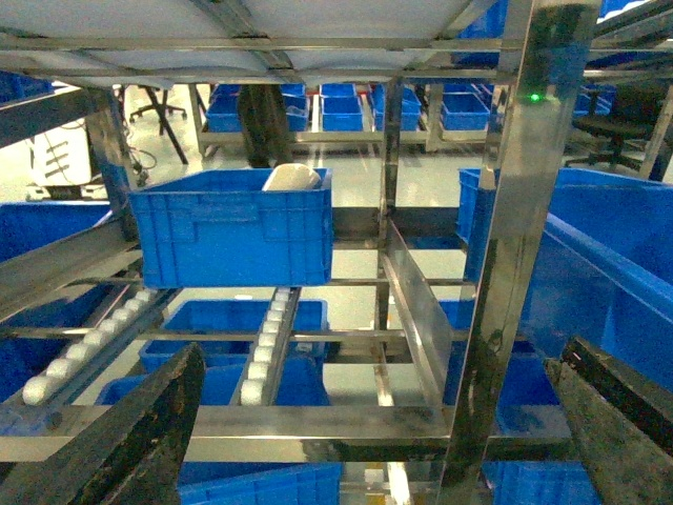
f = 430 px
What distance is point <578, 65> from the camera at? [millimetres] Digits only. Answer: 239
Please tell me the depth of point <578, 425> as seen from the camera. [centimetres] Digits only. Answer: 9.5
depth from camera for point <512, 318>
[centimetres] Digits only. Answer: 32.9
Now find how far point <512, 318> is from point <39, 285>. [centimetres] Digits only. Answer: 79.8
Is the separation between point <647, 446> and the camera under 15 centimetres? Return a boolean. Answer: True
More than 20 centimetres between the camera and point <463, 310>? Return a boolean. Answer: True
